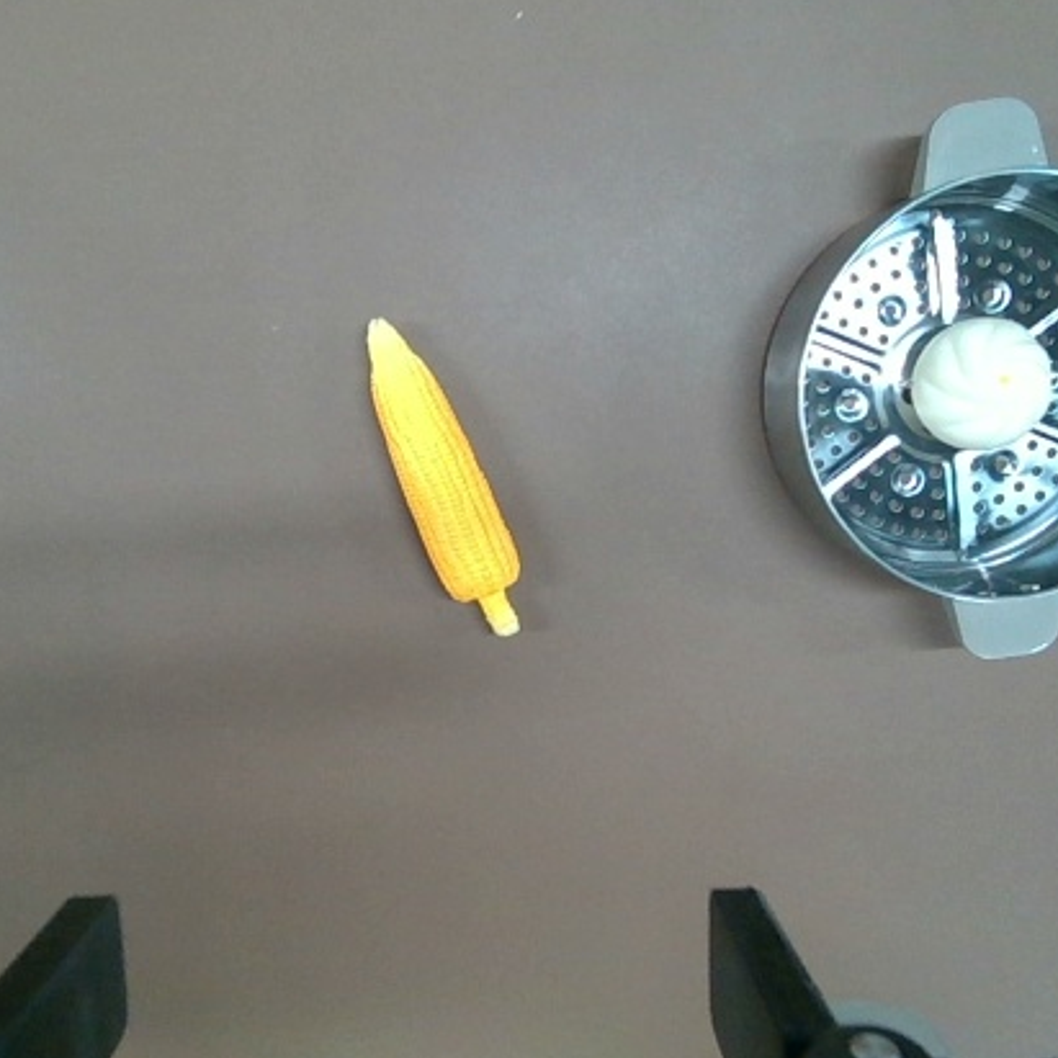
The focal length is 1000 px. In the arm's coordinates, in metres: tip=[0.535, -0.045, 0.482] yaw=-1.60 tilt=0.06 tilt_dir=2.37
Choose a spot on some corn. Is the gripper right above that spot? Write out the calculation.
Corn: pixel (464, 534)
Spot straight below the gripper: (490, 526)
Offset right in the image ≈ -0.016 m
Offset up in the image ≈ -0.004 m
Image right, in the arm's axes = (cos(yaw), sin(yaw)) = (cos(-1.60), sin(-1.60)) = (-0.029, -1.000)
Image up, in the arm's axes = (-sin(yaw), cos(yaw)) = (1.000, -0.029)
Move = offset right × image right + offset up × image up = -0.016 × (-0.029, -1.000) + (-0.004) × (1.000, -0.029) = (-0.004, 0.016) m
Target = tip + move = (0.535, -0.045) + (-0.004, 0.016) = (0.531, -0.029) m
Distance to move = √((-0.004)² + 0.016²) = 0.016 m
Lined up (within 0.02 m)? 0.016 < 0.02, so yes
